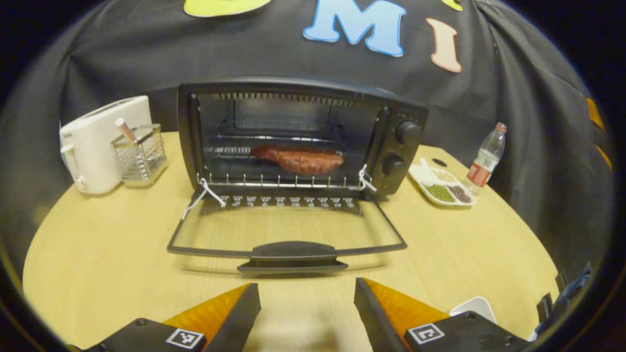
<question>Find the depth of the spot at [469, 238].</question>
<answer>12.0 inches.</answer>
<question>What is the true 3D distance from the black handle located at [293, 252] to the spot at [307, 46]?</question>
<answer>25.1 inches.</answer>
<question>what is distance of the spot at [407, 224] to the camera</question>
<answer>12.9 inches.</answer>
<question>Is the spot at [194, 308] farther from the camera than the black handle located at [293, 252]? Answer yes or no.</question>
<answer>No.</answer>
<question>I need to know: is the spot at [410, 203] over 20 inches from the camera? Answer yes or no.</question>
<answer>No.</answer>
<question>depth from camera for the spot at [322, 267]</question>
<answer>8.4 inches.</answer>
